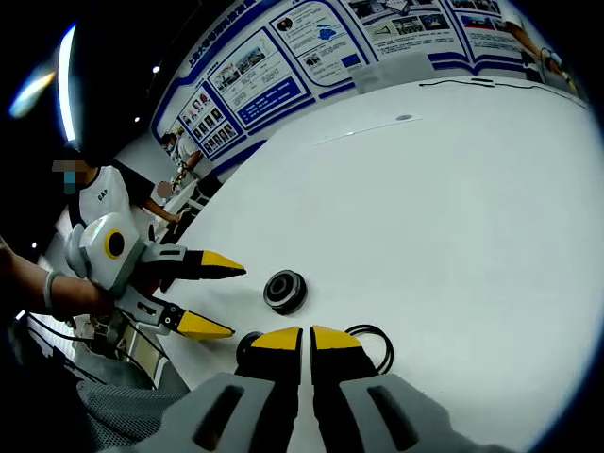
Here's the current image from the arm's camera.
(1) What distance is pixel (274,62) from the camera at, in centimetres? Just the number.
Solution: 160.9
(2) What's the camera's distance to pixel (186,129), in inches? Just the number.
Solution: 110.7
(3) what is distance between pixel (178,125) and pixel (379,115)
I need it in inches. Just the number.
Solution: 150.8
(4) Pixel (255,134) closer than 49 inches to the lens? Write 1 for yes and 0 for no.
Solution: 0
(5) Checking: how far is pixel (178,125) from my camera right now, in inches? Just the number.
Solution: 108.7
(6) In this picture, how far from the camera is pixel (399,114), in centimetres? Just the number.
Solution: 39.8
